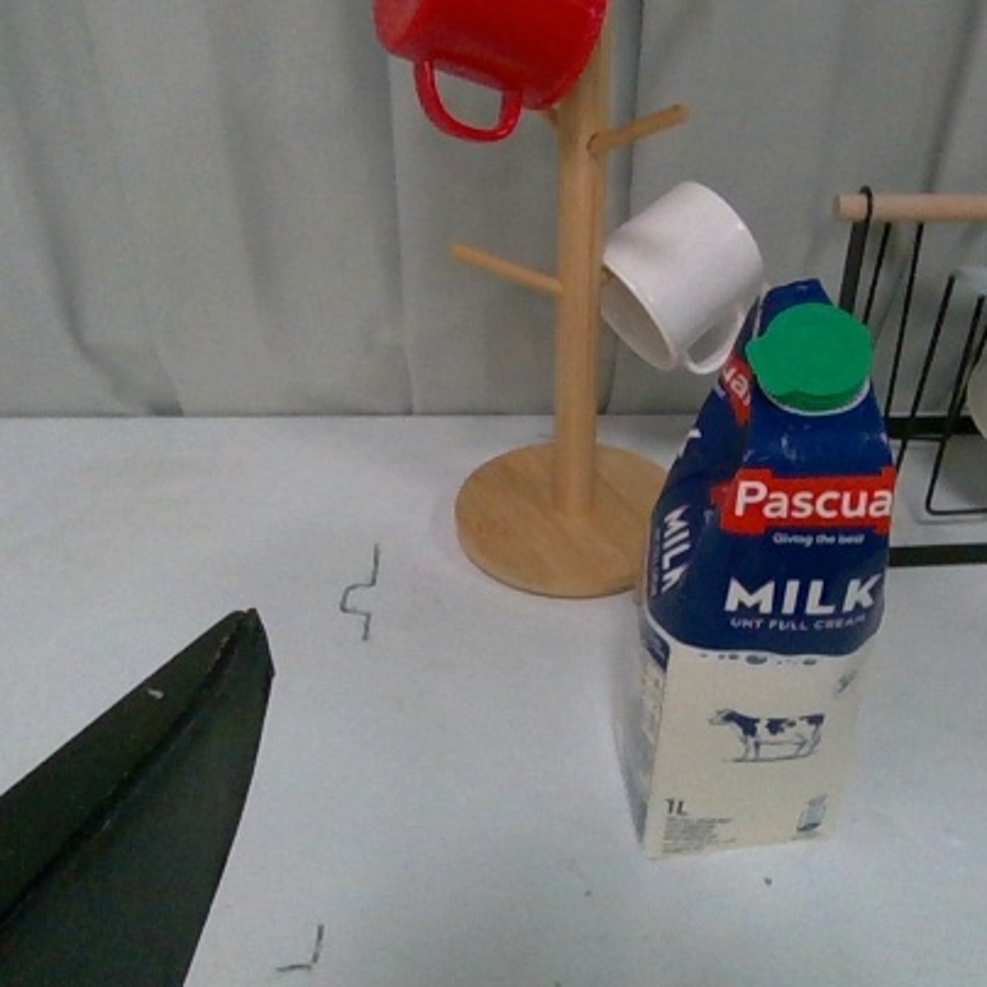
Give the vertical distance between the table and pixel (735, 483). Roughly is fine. It's 17 cm up.
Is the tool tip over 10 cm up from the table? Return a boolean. true
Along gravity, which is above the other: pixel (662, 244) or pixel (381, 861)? It's pixel (662, 244).
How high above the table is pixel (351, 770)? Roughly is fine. It's 0 cm up.
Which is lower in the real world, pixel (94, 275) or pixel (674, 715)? Pixel (674, 715) is lower.
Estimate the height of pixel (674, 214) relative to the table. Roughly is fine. Its height is 17 cm.
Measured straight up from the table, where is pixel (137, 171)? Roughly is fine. Its height is 18 cm.
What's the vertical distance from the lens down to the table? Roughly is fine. It's 33 cm up.
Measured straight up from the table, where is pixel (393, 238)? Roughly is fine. It's 13 cm up.
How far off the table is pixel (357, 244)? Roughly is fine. It's 13 cm up.
